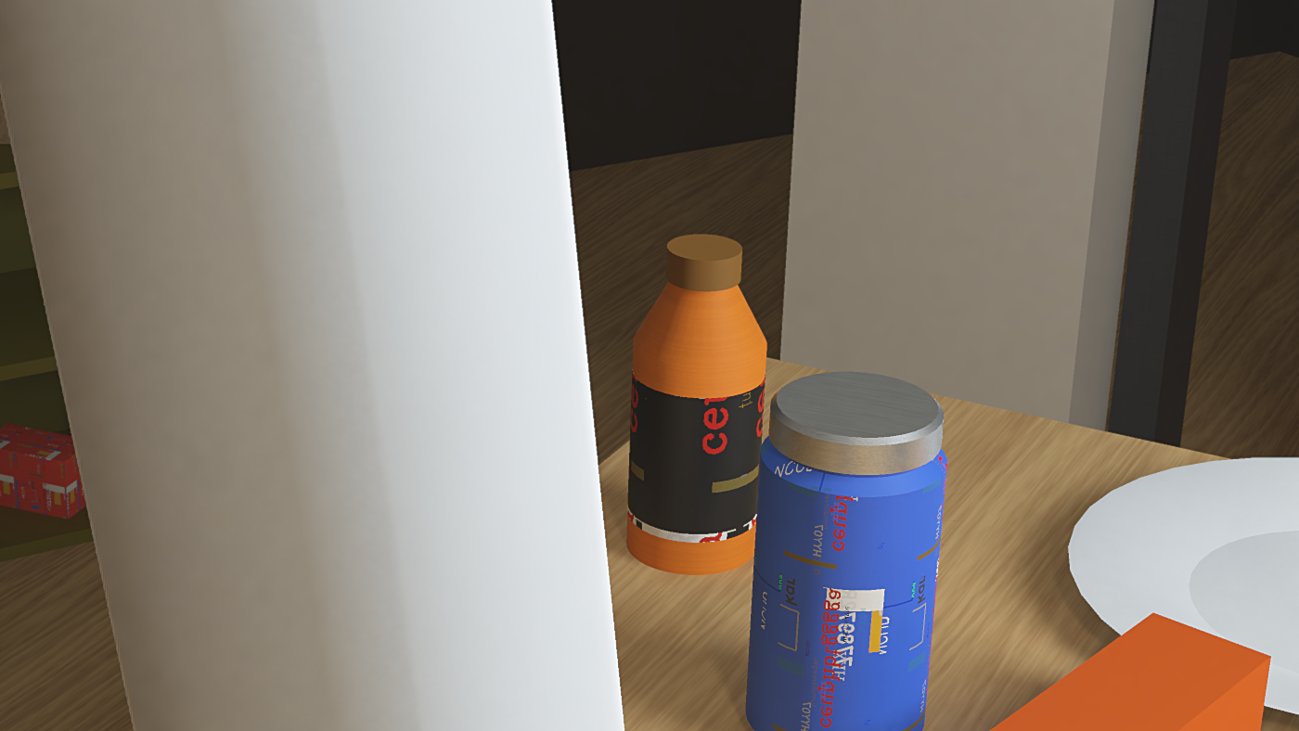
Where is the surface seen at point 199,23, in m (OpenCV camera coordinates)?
(-0.056, -0.043, 0.324)

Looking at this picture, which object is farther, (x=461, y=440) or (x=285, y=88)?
(x=461, y=440)

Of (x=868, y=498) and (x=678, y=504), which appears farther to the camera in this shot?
(x=678, y=504)

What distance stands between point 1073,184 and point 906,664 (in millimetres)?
1747

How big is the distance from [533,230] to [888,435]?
0.52 metres

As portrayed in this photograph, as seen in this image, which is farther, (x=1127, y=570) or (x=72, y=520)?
(x=72, y=520)

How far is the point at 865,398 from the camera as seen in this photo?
2.953 ft

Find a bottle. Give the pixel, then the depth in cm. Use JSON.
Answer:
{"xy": [696, 416], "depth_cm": 102.5}

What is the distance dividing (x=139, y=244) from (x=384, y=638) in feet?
0.22

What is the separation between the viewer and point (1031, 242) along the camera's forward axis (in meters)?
2.64

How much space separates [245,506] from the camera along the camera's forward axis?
357 millimetres

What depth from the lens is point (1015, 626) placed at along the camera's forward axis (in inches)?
40.28

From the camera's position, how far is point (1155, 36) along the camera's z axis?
2.66m

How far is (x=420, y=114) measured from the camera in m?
0.34

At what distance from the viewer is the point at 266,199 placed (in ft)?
1.10

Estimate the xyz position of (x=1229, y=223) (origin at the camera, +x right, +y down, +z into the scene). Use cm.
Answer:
(91.7, -22.5, 407.7)

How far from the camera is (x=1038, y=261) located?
8.674ft

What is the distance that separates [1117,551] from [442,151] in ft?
2.49
